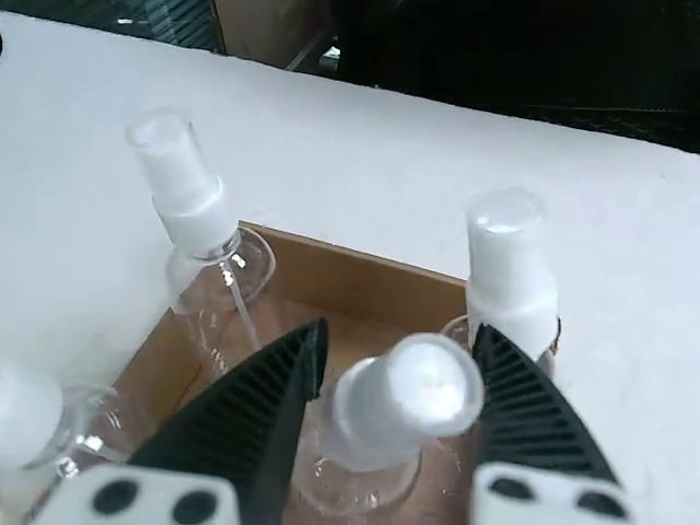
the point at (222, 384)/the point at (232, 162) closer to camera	point at (222, 384)
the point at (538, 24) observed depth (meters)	0.42
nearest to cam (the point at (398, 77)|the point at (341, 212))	point at (341, 212)
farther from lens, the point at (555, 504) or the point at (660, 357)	point at (660, 357)
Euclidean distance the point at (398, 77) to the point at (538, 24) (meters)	0.14
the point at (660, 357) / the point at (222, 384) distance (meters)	0.26
